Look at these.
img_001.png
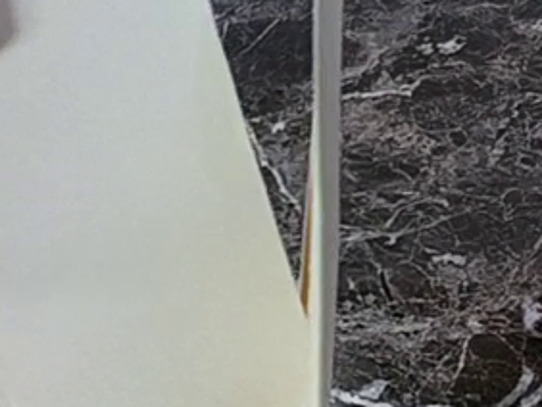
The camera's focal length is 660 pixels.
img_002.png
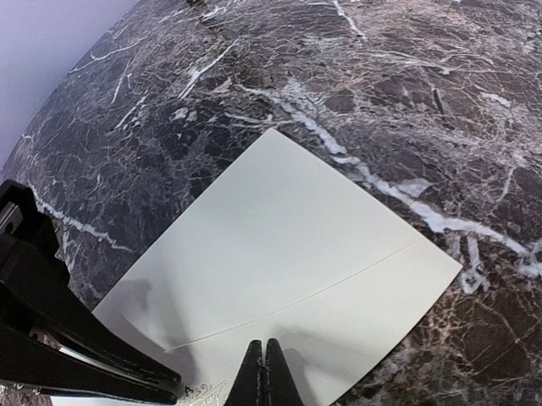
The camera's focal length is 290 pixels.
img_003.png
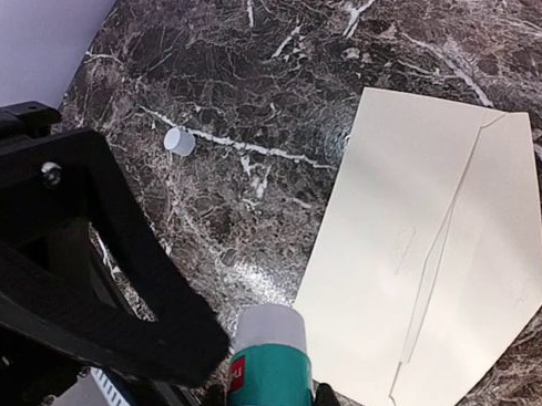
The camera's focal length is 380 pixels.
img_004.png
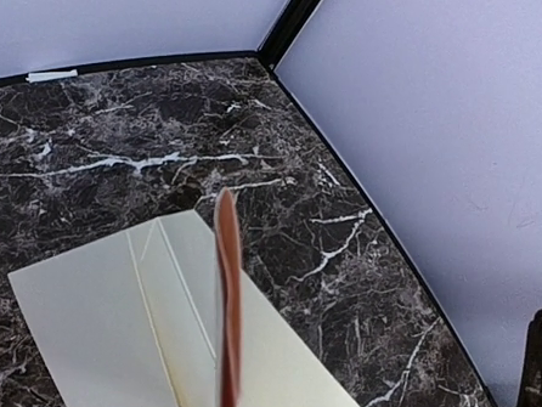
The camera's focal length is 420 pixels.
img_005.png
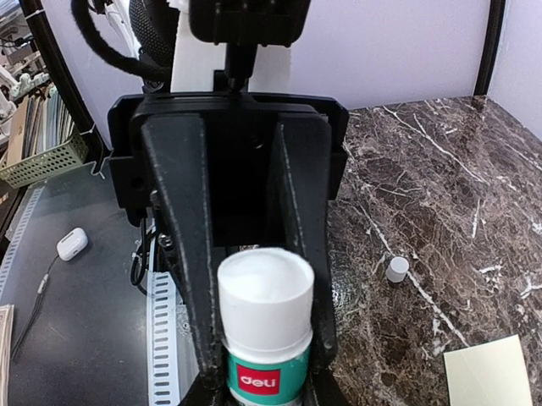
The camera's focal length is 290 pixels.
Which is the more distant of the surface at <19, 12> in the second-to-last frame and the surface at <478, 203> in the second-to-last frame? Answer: The surface at <478, 203> in the second-to-last frame.
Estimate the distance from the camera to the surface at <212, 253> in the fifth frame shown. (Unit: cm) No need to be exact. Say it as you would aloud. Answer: Seven centimetres.
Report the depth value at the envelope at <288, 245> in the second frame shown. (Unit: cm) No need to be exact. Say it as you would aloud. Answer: Eleven centimetres.
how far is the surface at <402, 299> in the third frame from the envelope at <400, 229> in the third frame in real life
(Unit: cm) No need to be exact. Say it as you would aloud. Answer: Five centimetres.
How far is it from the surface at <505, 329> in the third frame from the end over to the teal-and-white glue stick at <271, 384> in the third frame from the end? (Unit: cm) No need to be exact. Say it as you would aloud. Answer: Eighteen centimetres.
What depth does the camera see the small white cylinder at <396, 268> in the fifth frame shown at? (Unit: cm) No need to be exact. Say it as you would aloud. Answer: Thirty centimetres.
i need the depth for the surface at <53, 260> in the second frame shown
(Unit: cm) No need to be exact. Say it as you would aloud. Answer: Twelve centimetres.
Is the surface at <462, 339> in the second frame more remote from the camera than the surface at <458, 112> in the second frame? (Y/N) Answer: N.
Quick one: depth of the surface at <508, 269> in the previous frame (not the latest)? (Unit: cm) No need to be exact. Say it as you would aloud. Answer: Fifty-one centimetres.
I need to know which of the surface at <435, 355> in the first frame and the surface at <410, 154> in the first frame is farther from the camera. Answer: The surface at <410, 154> in the first frame.
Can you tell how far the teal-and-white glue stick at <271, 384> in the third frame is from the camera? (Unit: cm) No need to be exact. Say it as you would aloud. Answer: Eight centimetres.
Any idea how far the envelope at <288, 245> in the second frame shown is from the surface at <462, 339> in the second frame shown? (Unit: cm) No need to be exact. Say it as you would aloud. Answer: Eight centimetres.
